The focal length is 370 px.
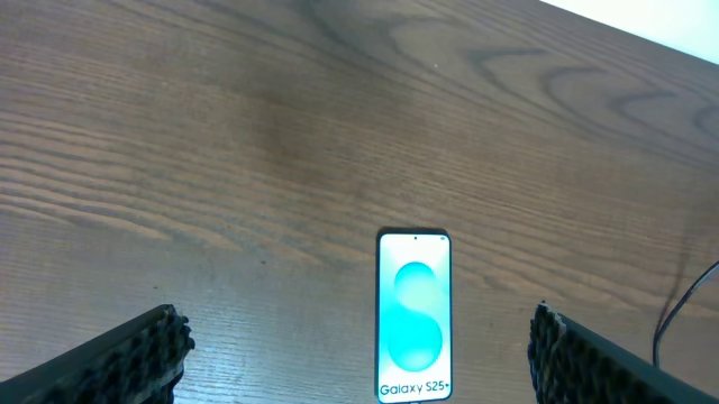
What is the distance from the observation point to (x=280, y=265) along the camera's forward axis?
0.330 metres

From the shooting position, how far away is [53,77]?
0.304 meters

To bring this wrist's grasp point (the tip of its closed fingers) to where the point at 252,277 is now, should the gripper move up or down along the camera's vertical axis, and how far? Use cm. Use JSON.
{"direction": "down", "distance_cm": 3.3}

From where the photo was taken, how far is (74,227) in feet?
0.966

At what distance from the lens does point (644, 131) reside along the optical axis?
1.501 ft

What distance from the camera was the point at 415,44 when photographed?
39.1 centimetres

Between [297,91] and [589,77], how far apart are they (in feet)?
1.175

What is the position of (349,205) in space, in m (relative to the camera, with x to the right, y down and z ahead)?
(-0.012, 0.003, 0.352)

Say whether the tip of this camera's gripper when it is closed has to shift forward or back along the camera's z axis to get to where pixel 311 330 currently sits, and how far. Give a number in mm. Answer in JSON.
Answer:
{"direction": "forward", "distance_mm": 234}

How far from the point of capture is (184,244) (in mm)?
313

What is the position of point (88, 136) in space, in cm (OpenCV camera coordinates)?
(-23.2, -5.6, 30.5)

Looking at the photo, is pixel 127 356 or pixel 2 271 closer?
pixel 127 356

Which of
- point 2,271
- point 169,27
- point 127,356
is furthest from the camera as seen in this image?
point 169,27

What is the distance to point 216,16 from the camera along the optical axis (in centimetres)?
34.3

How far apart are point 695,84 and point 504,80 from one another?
0.987 ft

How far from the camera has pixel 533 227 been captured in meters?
0.400

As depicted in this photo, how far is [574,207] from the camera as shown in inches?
16.41

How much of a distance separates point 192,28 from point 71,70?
10.7cm

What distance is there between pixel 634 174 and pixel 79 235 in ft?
1.931

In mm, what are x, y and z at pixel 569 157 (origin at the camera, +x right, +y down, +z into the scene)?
(241, -52, 423)

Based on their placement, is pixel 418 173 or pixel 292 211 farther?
pixel 418 173

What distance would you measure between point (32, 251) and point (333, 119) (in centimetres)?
27.2

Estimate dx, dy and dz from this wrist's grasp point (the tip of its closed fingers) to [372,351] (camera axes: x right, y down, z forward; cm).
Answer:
(1.0, 10.6, 24.5)

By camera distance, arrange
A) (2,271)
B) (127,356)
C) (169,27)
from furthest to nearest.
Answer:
(169,27), (2,271), (127,356)

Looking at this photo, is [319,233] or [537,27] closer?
[319,233]

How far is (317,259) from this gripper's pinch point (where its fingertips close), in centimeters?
24.8

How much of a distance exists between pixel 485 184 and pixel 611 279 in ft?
0.628
